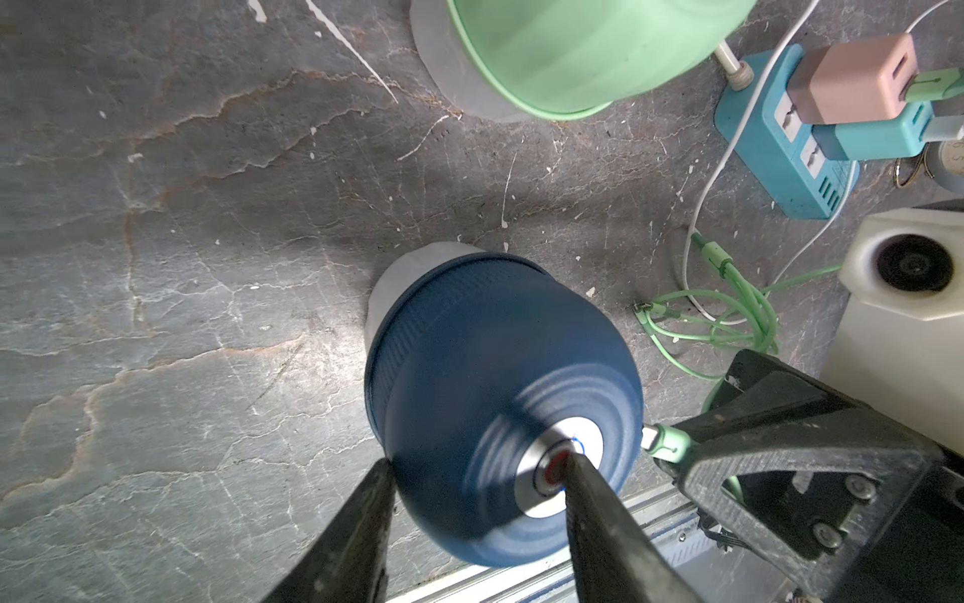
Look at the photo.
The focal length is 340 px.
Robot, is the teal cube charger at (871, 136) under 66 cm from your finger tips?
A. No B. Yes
B

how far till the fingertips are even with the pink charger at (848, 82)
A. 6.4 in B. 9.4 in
A

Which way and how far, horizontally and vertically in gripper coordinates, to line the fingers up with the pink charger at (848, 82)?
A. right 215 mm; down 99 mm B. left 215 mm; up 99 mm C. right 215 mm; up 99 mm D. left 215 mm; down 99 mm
C

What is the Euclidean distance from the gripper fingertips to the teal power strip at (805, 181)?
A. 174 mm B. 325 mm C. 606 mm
B

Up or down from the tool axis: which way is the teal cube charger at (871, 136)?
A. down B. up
B

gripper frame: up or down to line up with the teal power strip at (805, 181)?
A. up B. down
A

